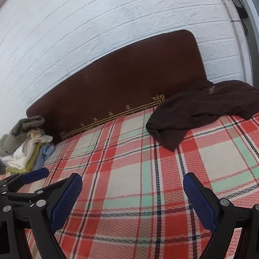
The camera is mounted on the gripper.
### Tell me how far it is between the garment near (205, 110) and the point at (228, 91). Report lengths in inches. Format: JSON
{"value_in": 4.4}

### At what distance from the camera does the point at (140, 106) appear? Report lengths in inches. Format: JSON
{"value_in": 19.4}

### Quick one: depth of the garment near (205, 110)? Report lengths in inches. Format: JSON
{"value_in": 11.4}

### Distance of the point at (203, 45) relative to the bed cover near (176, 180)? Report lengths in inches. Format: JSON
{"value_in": 17.9}

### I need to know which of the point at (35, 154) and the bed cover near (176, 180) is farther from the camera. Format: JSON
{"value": "point at (35, 154)"}

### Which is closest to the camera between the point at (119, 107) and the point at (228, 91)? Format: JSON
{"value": "point at (228, 91)"}

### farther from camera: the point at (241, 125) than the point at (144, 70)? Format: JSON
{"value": false}

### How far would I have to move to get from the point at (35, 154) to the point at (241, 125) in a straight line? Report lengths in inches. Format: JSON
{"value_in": 26.8}

